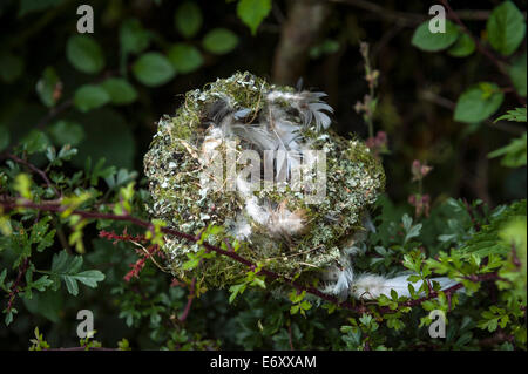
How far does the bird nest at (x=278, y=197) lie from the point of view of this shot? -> roughly 356 millimetres
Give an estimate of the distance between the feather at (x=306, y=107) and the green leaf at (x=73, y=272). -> roughly 136 millimetres
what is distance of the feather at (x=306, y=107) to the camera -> roughly 386 millimetres
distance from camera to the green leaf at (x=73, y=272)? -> roughly 371 millimetres
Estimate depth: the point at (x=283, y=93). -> roughly 384 millimetres
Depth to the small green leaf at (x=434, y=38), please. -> roughly 367 millimetres
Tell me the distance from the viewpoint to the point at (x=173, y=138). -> roughly 370 millimetres
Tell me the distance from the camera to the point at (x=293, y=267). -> roughly 352 millimetres
